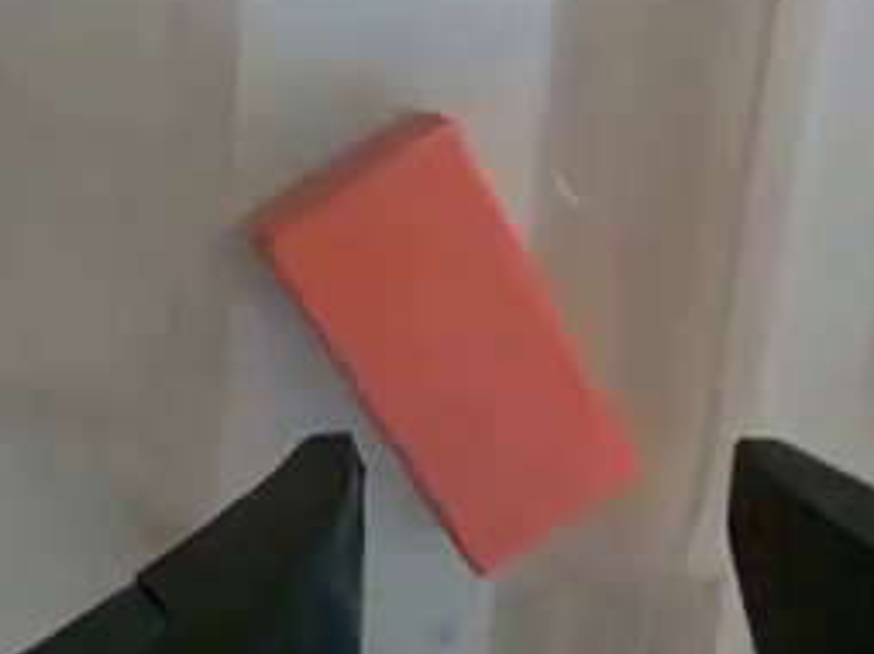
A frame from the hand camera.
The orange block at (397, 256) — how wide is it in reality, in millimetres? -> around 29 millimetres
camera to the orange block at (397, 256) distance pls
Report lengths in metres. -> around 0.147 metres
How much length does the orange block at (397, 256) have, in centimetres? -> around 6.2 centimetres
